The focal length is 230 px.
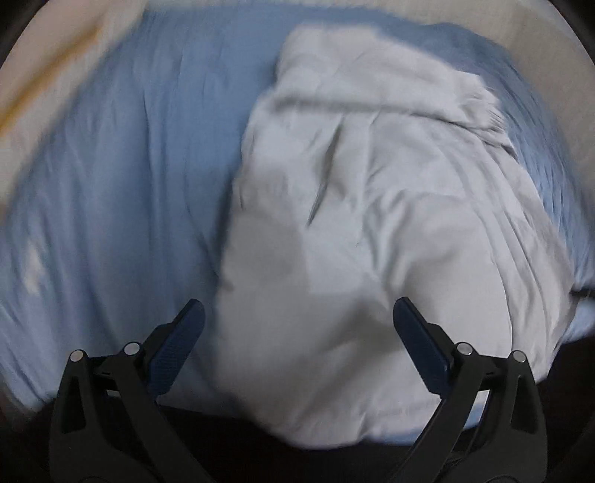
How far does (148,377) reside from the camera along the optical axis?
0.054m
